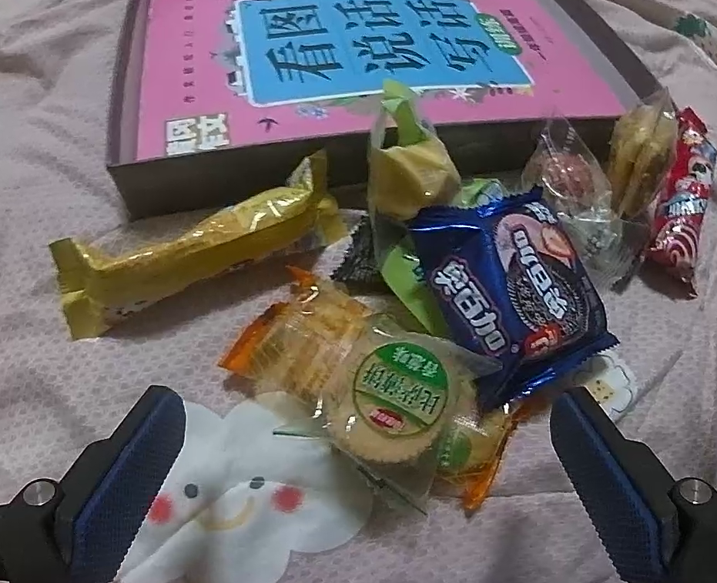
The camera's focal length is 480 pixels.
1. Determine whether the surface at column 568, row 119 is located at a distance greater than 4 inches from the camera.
Yes.
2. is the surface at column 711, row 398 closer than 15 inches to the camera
Yes.
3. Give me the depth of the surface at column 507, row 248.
5.9 inches.
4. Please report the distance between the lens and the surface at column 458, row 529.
5.9 inches.
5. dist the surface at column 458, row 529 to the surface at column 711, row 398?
5.3 inches.
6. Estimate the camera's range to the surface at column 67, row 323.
6.1 inches.
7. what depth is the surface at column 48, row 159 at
7.4 inches.
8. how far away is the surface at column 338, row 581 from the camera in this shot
5.5 inches.
